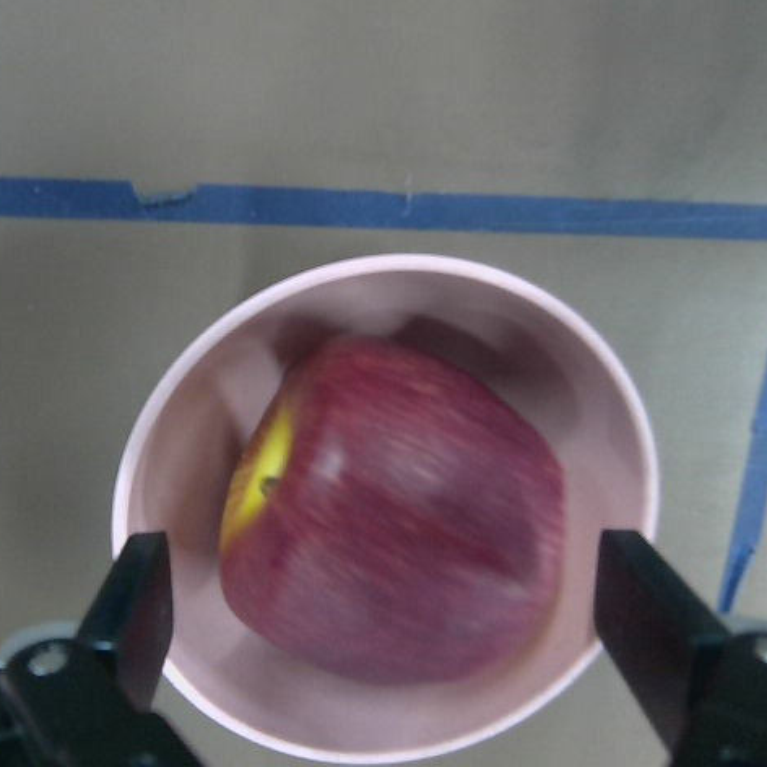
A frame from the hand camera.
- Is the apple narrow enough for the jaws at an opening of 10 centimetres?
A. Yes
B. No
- A
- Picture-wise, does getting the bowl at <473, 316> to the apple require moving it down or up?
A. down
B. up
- A
